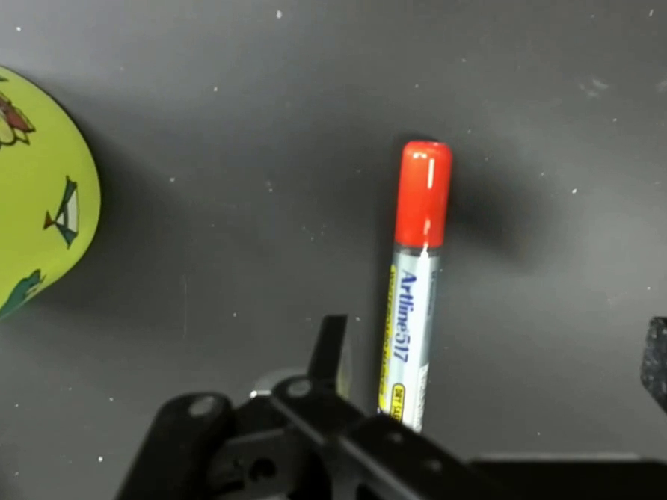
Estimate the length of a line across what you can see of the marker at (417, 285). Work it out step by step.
Real size ≈ 1.7 cm
Edges: (390, 282), (434, 287)
Apparent size = √((434 − 390)² + (287 − 282)²) = 44 px
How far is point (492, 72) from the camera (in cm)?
19.7
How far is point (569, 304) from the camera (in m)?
0.229
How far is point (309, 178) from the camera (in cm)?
20.4
